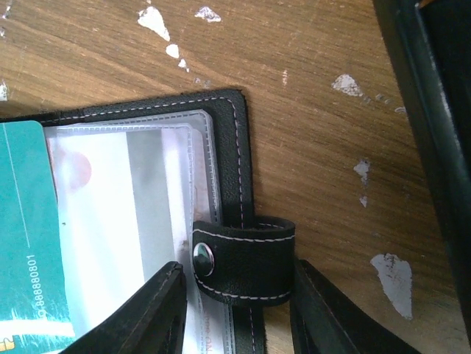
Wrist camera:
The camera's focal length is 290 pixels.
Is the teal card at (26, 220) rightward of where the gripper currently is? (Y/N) N
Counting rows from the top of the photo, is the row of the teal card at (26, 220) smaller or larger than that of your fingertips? smaller
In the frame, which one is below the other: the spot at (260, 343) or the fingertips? the spot at (260, 343)
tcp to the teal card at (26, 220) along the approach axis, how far 0.6 in
